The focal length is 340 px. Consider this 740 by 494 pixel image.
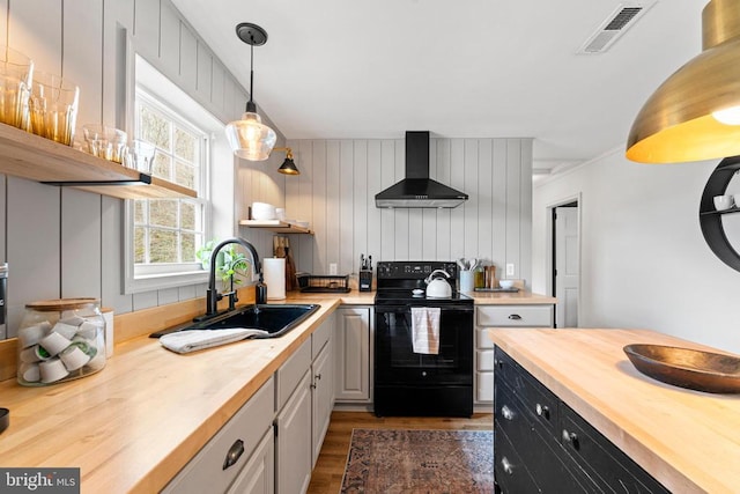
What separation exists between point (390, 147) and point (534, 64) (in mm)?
1515

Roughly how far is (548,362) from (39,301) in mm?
1560

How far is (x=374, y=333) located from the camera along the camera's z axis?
8.46 ft

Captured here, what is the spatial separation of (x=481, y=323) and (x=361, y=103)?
193cm

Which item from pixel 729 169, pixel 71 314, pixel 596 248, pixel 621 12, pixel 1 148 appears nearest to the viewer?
pixel 1 148

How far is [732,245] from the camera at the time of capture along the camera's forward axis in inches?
96.5

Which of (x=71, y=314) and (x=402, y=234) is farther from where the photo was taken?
(x=402, y=234)

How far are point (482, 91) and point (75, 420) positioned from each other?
2.63 metres

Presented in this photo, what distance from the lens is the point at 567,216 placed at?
513 cm

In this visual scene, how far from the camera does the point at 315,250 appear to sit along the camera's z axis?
3318 millimetres

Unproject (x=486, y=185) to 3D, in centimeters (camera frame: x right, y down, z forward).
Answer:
(113, -60, 327)

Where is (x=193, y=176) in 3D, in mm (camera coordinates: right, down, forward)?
(-1087, -435, 2070)

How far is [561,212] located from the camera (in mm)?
5148

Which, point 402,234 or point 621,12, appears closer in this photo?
point 621,12

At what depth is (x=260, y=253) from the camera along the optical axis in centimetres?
271

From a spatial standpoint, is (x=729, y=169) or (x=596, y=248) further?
(x=596, y=248)

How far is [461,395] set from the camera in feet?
8.38

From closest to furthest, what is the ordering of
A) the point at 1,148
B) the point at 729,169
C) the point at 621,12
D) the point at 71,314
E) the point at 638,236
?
1. the point at 1,148
2. the point at 71,314
3. the point at 621,12
4. the point at 729,169
5. the point at 638,236

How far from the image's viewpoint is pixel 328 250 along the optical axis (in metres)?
3.31

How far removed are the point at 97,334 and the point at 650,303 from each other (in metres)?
4.22

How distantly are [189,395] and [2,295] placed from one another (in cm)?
52

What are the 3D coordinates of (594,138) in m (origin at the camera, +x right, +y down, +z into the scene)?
(2.24, -1.08, 3.34)

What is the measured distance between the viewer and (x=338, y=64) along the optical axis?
2.04 m
